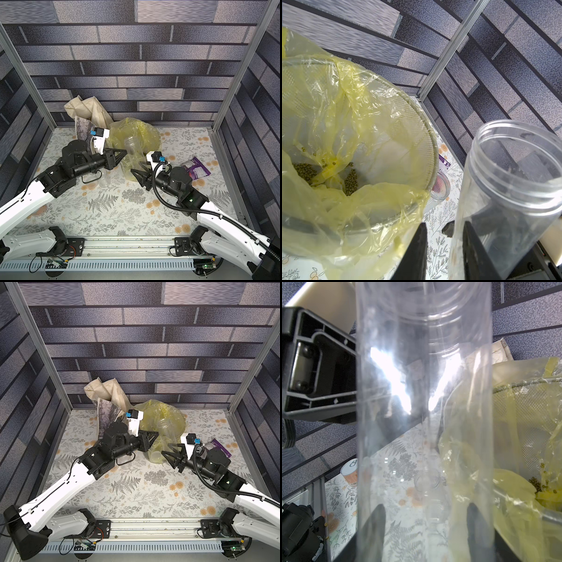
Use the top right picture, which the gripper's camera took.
Laterally, the mung beans at (x=304, y=169) lies away from the gripper tips by 0.25 m left.
The grey bucket at (x=426, y=126) is located 0.21 m from the end effector's fingertips.
In this image, the depth of the mung beans at (x=304, y=169) is roughly 0.28 m.
